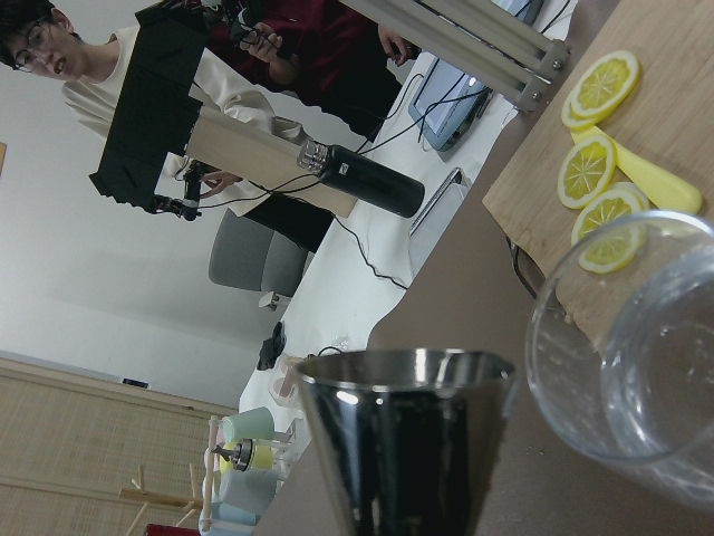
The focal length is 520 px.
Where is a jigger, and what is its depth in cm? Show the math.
Location: (399, 460)
Endpoints: (316, 442), (499, 442)
Apparent size = 499 − 316 = 183 px
True size ≈ 7.9 cm
Depth = focal length × true size ÷ apparent size = 520 × 7.9 ÷ 183 = 22.4 cm
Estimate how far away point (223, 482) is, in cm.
89.0
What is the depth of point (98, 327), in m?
2.744
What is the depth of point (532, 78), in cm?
50.1
